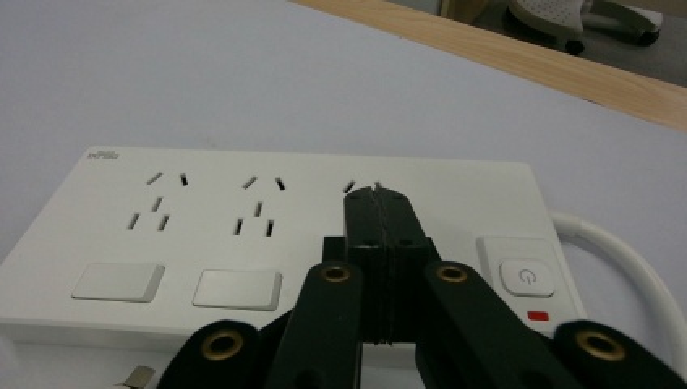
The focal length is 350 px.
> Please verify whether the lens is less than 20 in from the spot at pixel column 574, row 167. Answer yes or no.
Yes.
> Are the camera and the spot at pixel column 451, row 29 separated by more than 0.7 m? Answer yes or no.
No.
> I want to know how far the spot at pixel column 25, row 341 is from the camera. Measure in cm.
About 13.2 cm.
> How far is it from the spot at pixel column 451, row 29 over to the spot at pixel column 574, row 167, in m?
~0.202 m
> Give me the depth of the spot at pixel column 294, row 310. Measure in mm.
62 mm, roughly.
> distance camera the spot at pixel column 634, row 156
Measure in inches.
Around 7.8 in.
